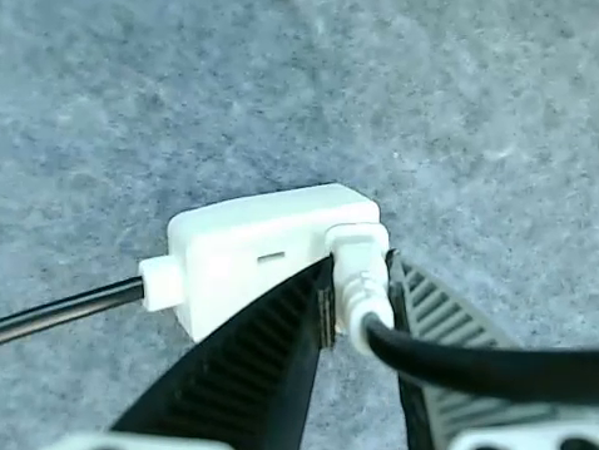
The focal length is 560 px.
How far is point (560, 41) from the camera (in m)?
0.151
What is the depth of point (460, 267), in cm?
16.9
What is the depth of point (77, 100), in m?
0.138
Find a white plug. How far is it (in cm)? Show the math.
Position in the image: (234, 250)
Opposite edges: (144, 299), (359, 196)
Size in pixels = sqrt((359 - 144)^2 + (299 - 196)^2) = 238 px
Actual size ≈ 5.8 cm
Depth = focal length * actual size / size in pixels = 560 * 5.8 / 238 = 13.6 cm
